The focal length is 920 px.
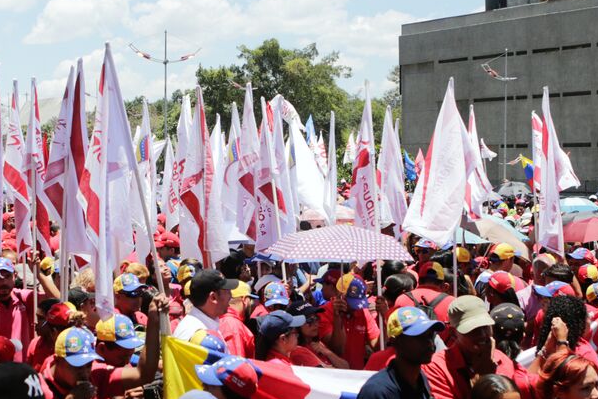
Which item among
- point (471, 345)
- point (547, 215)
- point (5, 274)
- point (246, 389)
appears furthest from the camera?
point (547, 215)

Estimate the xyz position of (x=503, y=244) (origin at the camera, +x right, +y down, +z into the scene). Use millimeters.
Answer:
(2294, 516, 10840)

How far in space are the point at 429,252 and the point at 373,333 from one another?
5189 mm

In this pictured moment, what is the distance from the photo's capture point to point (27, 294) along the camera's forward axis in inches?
355

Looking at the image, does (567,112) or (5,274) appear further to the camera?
(567,112)

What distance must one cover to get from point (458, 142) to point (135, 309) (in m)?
4.16

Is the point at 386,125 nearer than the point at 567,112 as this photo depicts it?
Yes

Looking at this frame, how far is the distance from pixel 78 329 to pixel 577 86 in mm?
61389

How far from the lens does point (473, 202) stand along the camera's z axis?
43.5ft

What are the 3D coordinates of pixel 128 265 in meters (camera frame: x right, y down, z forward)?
(-1.84, 0.72, 9.81)

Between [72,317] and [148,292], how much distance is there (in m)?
2.01

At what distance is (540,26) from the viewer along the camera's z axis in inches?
2528

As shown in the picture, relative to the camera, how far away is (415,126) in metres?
70.4

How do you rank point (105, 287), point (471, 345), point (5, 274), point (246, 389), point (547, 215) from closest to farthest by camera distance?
point (246, 389) < point (471, 345) < point (105, 287) < point (5, 274) < point (547, 215)

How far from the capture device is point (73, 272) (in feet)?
37.0

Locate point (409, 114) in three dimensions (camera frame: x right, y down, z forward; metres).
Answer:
(8.14, -6.37, 70.87)

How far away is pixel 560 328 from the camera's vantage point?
5.91 metres

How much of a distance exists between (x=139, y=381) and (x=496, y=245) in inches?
249

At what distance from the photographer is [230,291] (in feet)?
21.2

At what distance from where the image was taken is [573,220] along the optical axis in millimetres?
12536

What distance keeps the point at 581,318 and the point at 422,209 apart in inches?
164

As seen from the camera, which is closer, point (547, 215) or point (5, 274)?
point (5, 274)

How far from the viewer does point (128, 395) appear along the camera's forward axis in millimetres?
5277
